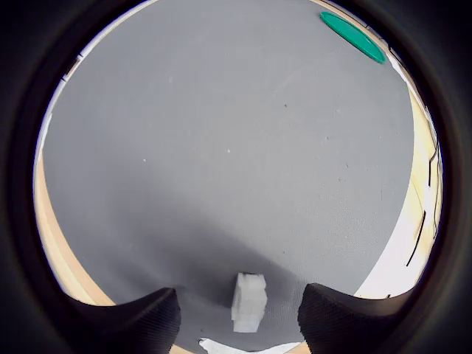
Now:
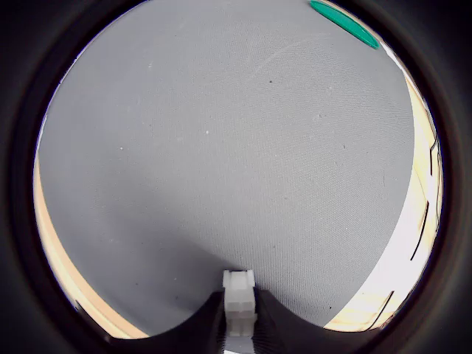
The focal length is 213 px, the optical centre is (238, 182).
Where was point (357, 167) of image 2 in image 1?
[358, 184]
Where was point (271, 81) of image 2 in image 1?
[286, 104]
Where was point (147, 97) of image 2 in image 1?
[169, 111]
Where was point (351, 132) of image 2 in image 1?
[354, 152]
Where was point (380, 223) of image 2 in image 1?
[376, 233]
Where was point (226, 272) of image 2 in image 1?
[240, 274]
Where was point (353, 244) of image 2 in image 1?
[352, 251]
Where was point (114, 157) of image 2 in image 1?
[136, 167]
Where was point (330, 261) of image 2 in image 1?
[330, 266]
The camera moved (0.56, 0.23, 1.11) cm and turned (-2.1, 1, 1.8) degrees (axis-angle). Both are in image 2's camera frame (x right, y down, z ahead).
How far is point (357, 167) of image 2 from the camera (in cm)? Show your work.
In image 1: (358, 184)
Lens distortion: too large to triangulate
Estimated depth ≈ 8.0 cm
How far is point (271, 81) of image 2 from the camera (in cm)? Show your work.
In image 1: (286, 104)
Lens distortion: too large to triangulate
Estimated depth ≈ 7.9 cm
